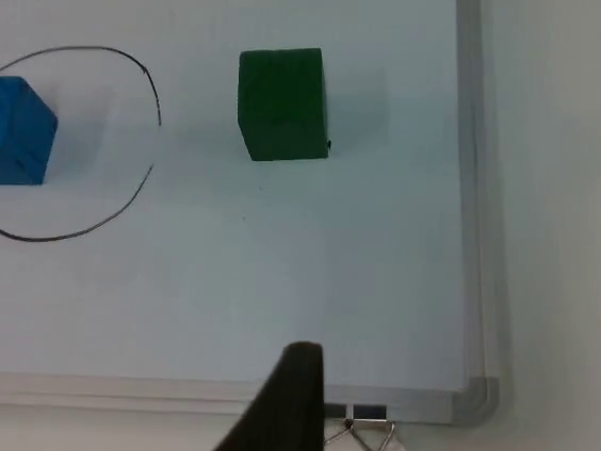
point-to-point distance the green cube at [283, 105]–the binder clip at [363, 427]: 0.179 m
the green cube width, estimated: 0.049 m
